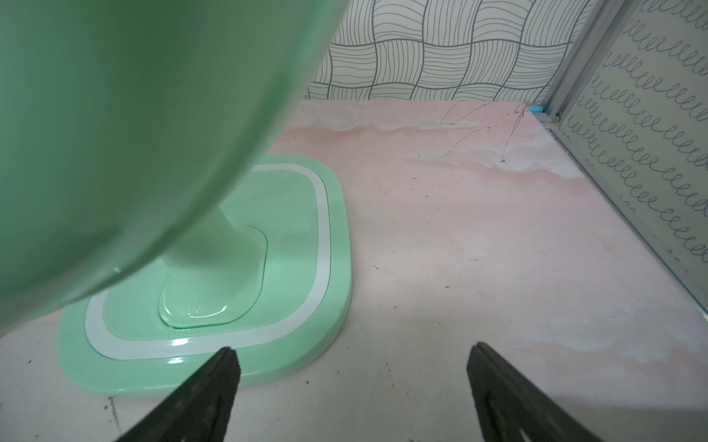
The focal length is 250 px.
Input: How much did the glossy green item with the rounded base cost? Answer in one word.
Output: Unknown
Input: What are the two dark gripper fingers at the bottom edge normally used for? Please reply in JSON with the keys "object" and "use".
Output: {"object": "gripper fingers", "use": "grasping and holding things"}
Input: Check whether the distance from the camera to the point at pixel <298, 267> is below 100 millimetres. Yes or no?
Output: No
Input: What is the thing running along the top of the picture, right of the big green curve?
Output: A pale surface with wavy line patterns
